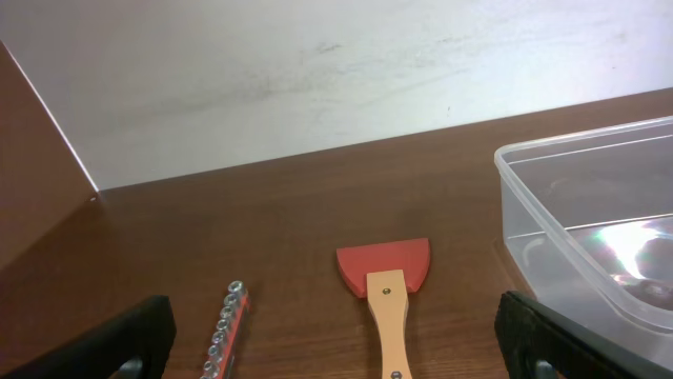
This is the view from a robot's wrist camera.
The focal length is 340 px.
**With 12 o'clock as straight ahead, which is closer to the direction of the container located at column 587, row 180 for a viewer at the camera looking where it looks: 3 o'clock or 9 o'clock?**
3 o'clock

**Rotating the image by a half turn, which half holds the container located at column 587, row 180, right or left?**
left

